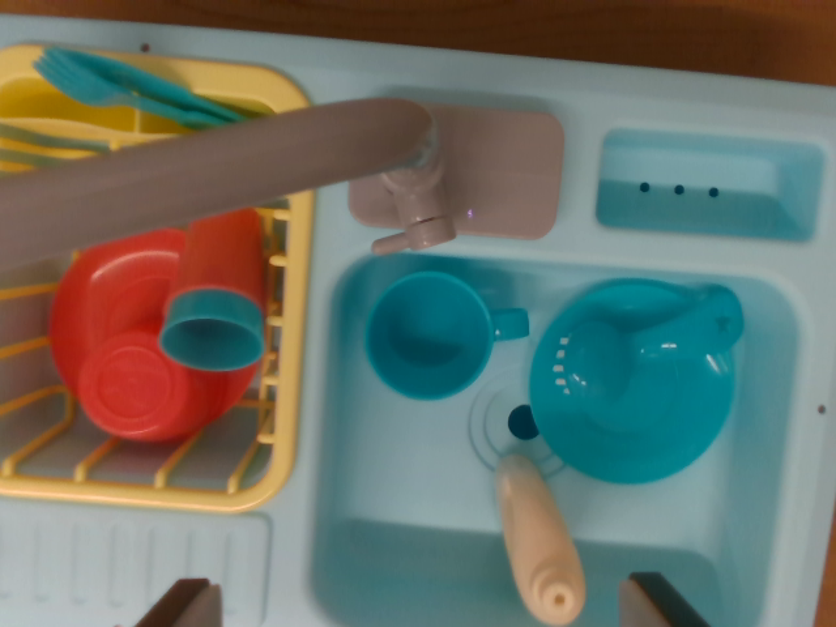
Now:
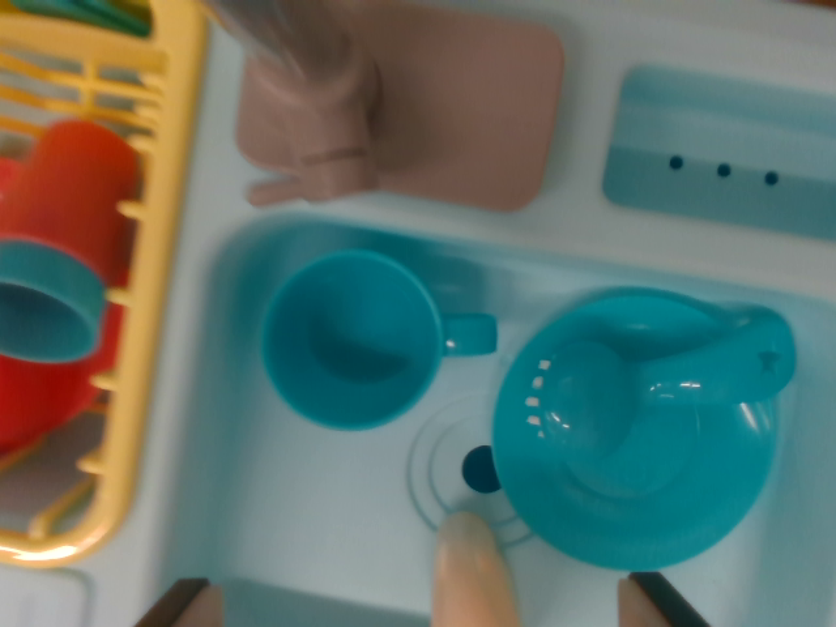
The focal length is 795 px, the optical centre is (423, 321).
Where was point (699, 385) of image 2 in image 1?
[675, 346]
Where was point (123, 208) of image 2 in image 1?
[273, 260]
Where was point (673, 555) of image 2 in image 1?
[666, 470]
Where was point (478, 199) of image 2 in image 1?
[515, 232]
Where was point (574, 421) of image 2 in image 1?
[589, 379]
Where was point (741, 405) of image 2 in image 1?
[706, 357]
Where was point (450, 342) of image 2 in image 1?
[497, 331]
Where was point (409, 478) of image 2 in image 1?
[470, 434]
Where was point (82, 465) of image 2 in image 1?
[259, 438]
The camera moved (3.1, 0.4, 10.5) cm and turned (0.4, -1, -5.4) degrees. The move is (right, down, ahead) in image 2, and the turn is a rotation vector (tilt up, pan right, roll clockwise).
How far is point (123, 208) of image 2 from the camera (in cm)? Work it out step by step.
In image 1: (273, 260)
Lens distortion: small
Corrected for the turn = (273, 260) rotated by (-0.4, 1, 5.4) degrees = (293, 253)
Shift in x = 293 − 123 = 170 px
Pixels from centre = 293 − 423 = -130 px
Depth = (focal length × move right − pixels from centre × move ahead) / shift = (795 × 3.1 − (-130) × 10.5) / 170 = (2464.5 − (-1365)) / 170 = 3829.5 / 170 = 22.5 cm
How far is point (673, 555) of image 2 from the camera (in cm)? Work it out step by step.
In image 1: (666, 470)
Lens distortion: small
Corrected for the turn = (666, 470) rotated by (-0.4, 1, 5.4) degrees = (666, 500)
Shift in y = 500 − 555 = -55 px
Pixels from centre = 500 − 321 = 179 px
Depth = (focal length × move down − pixels from centre × move ahead) / shift = (795 × 0.4 − 179 × 10.5) / (-55) = (318 − 1879.5) / (-55) = -1561.5 / (-55) = 28.4 cm
